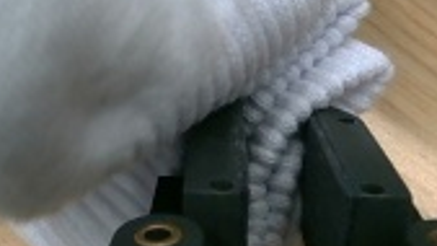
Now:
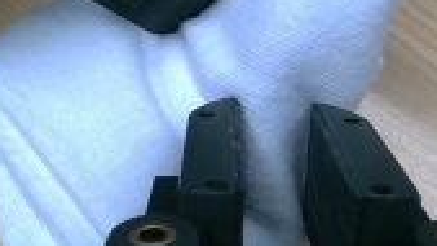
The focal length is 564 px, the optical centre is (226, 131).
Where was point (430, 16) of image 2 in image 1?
out of view
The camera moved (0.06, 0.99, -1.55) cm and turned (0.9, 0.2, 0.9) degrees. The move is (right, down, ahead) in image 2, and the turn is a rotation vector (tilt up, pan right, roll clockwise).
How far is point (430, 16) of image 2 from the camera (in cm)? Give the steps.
Match in image 1: out of view, so can't triangulate
Depth ≈ 15.0 cm
